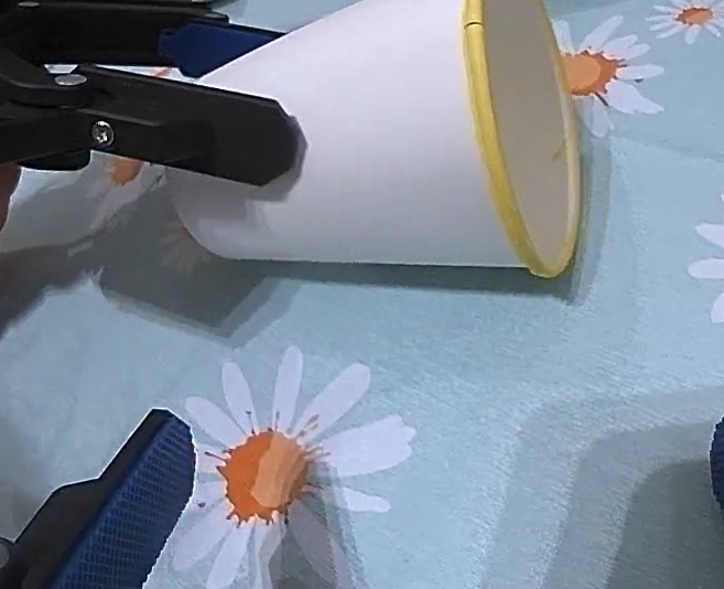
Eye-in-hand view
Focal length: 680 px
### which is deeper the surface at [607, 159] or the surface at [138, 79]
surface at [607, 159]

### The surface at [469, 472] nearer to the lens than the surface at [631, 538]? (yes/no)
no

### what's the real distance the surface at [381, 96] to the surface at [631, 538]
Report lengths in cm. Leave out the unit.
9.7

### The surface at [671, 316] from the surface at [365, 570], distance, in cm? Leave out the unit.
8.5

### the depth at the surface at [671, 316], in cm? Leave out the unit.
13.9

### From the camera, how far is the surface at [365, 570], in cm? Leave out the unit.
13.1

